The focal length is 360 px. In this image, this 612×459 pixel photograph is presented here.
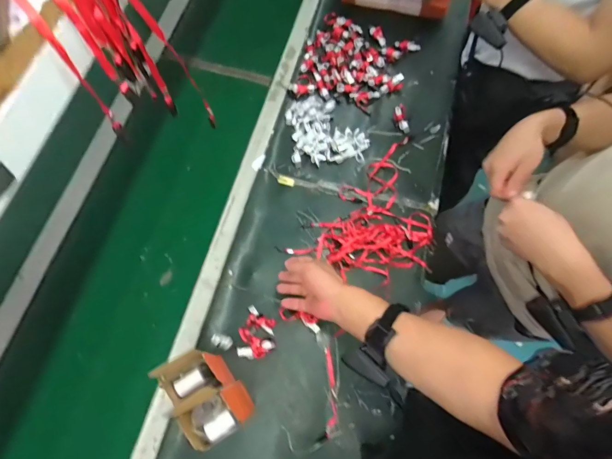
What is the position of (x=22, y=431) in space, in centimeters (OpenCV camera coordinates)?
(-51.3, 36.5, 65.3)

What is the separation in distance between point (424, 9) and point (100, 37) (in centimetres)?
99.0

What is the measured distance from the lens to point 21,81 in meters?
0.25

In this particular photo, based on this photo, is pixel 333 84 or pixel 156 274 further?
pixel 333 84

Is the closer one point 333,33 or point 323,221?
point 323,221

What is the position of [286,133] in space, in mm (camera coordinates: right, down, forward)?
(-46, -225, 851)

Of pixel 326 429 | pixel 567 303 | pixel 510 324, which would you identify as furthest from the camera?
pixel 510 324

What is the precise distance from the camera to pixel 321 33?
3.098 feet

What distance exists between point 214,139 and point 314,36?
0.39 m

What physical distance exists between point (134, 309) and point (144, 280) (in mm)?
61

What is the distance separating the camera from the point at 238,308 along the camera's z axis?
0.71 meters

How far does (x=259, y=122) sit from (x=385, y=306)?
0.56 metres

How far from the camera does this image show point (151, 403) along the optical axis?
0.66 metres

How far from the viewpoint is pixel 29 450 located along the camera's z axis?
0.64 metres

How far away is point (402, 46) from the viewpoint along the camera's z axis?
0.95 metres

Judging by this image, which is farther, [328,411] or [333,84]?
[333,84]

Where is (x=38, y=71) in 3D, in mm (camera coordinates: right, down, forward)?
(-191, -113, 259)

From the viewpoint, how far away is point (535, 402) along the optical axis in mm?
309

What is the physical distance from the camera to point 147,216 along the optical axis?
77.6cm

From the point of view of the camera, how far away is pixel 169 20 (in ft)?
3.04

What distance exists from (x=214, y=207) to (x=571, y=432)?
0.70 metres

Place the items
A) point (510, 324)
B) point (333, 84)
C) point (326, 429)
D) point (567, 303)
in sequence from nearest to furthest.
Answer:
point (567, 303) → point (326, 429) → point (510, 324) → point (333, 84)

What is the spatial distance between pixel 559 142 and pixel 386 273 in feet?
1.28
